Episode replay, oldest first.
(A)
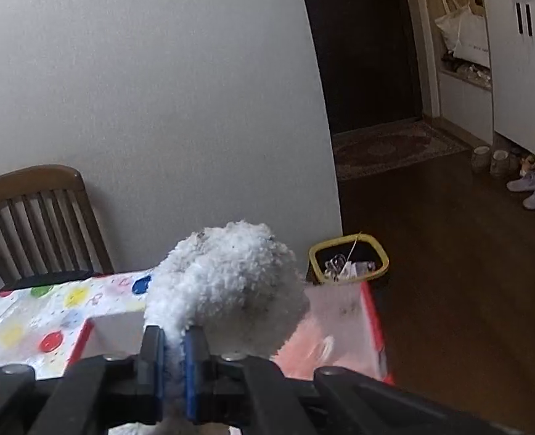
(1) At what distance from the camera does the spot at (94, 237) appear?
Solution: About 1.26 meters.
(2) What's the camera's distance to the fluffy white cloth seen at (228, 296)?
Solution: I'd say 0.14 meters.
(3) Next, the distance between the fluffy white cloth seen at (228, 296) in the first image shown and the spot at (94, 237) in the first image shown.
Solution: It comes to 1.22 meters.
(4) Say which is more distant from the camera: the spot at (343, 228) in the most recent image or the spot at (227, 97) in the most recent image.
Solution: The spot at (343, 228) in the most recent image is farther.
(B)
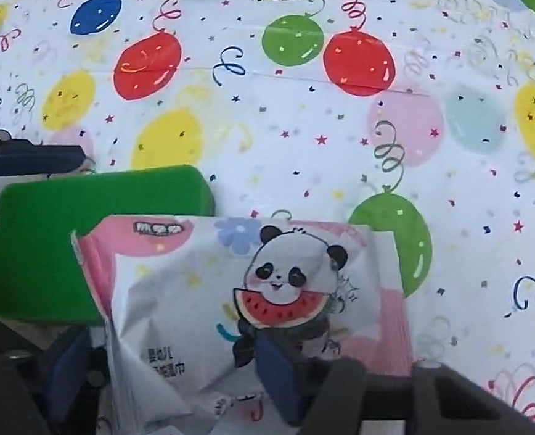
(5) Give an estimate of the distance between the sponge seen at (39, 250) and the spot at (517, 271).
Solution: It comes to 0.23 meters.
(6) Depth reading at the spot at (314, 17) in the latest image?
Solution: About 0.26 meters.
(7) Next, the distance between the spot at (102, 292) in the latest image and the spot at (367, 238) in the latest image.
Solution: 0.11 meters
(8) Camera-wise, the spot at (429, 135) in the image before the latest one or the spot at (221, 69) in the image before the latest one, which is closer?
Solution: It's the spot at (221, 69) in the image before the latest one.
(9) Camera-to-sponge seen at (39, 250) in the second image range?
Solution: Somewhere near 0.19 meters.
